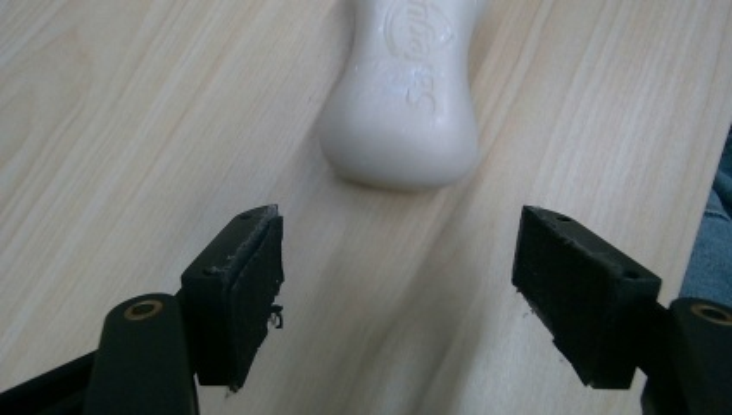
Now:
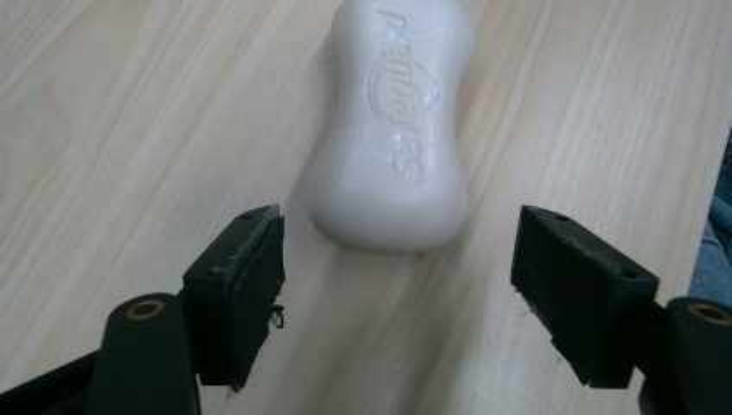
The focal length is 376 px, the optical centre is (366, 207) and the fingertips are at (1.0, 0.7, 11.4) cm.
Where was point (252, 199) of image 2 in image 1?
[268, 140]
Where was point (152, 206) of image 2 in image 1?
[170, 146]
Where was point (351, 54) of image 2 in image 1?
out of view
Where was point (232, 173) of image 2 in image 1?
[248, 118]
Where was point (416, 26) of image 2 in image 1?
out of view
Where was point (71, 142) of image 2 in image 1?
[94, 84]
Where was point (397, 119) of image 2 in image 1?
[412, 55]
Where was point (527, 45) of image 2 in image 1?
[540, 4]
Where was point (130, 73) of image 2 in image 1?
[152, 20]
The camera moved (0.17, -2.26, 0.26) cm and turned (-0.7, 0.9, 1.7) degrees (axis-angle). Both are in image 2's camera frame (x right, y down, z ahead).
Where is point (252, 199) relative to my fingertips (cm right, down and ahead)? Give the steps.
In image 1: (268, 140)
Lens distortion: small
Corrected for the turn = (268, 140) rotated by (0.7, -0.9, -1.7) degrees = (259, 138)
Parallax in y = 138 − 199 = -61 px
Pixels from centre = 138 − 207 = -69 px
Depth = (focal length × move down − pixels from centre × move ahead) ÷ parallax = (376 × (-2.26) − (-69) × 0.26) ÷ (-61) = (-849.76 − (-17.94)) ÷ (-61) = -831.82 ÷ (-61) = 13.6 cm
Right of the camera = (x − centre x) × depth ÷ focal length = (252 − 366) × 13.6 ÷ 376 = -4.1 cm
Down from the camera = (y − centre y) × depth ÷ focal length = (199 − 207) × 13.6 ÷ 376 = -0.3 cm
From the fingertips = (right, down, depth) − fingertips = (-4.1, -0.3, 13.6) − (1.0, 0.7, 11.4) = (-5.1, -1.0, 2.2) cm
Would closing now pinch that exact spot? no
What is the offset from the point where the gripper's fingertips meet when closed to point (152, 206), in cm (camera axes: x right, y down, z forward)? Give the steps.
In image 1: (170, 146)
Lens distortion: small
Corrected for the turn = (170, 146) rotated by (0.7, -0.9, -1.7) degrees = (160, 147)
Parallax in y = 147 − 206 = -59 px
Pixels from centre = 147 − 207 = -60 px
Depth = (focal length × move down − pixels from centre × move ahead) ÷ parallax = (376 × (-2.26) − (-60) × 0.26) ÷ (-59) = (-849.76 − (-15.6)) ÷ (-59) = -834.16 ÷ (-59) = 14.1 cm
Right of the camera = (x − centre x) × depth ÷ focal length = (152 − 366) × 14.1 ÷ 376 = -8.0 cm
Down from the camera = (y − centre y) × depth ÷ focal length = (206 − 207) × 14.1 ÷ 376 = 0.0 cm
From the fingertips = (right, down, depth) − fingertips = (-8.0, 0.0, 14.1) − (1.0, 0.7, 11.4) = (-9.0, -0.7, 2.7) cm
Would closing now pinch that exact spot? no
